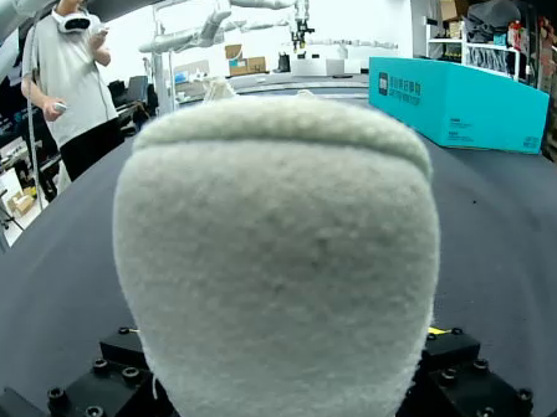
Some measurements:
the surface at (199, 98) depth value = 121.3 centimetres
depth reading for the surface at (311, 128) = 4.1 centimetres
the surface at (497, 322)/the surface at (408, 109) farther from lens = the surface at (408, 109)
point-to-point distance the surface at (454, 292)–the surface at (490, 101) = 37.0 centimetres
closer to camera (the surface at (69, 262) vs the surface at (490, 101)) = the surface at (69, 262)
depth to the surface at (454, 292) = 13.2 centimetres
